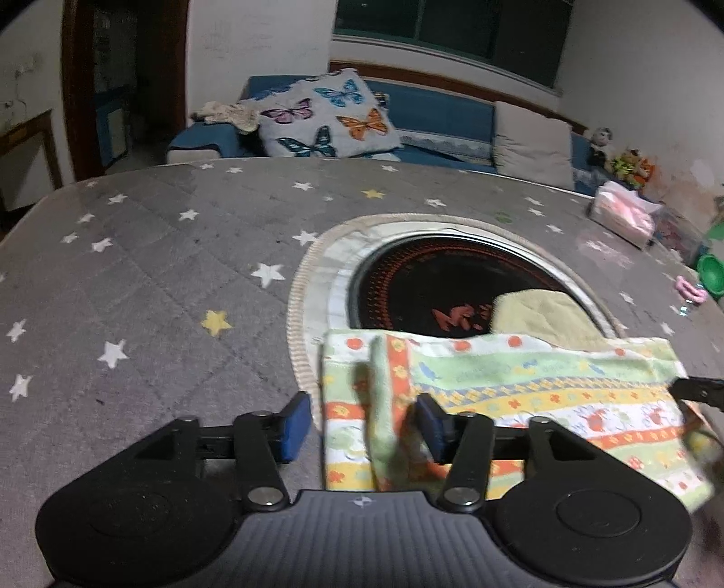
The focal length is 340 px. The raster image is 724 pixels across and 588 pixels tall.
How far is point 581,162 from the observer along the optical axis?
71.55 inches

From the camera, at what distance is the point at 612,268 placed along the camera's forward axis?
355 millimetres

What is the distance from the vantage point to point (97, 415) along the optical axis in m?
0.143

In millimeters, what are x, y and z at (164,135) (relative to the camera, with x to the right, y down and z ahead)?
(-1962, -1799, 2529)

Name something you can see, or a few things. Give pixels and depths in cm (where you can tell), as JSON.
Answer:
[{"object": "grey star-print table", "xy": [158, 294], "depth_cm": 21.9}, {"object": "round black hotplate", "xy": [433, 290], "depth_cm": 26.8}, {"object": "colourful patterned cloth", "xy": [520, 394], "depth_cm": 17.9}, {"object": "butterfly cushion", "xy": [325, 120], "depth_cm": 123.9}, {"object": "green bowl", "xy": [713, 274]}]

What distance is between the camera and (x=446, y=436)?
108 millimetres

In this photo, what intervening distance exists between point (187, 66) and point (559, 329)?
2004 mm

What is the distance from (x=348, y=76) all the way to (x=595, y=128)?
78.68 inches

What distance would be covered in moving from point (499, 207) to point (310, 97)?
123.0 centimetres

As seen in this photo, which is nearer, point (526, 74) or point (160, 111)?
point (526, 74)

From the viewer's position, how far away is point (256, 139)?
124.2 centimetres

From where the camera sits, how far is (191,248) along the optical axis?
10.34 inches

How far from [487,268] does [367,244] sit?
11.6 cm

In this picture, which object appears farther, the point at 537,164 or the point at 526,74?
the point at 526,74

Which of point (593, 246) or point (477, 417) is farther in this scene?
point (593, 246)

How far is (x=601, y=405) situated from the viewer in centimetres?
17.2

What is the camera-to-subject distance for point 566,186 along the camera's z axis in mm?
1723

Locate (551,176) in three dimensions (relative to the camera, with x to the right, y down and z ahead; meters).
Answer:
(1.135, -0.863, 1.682)
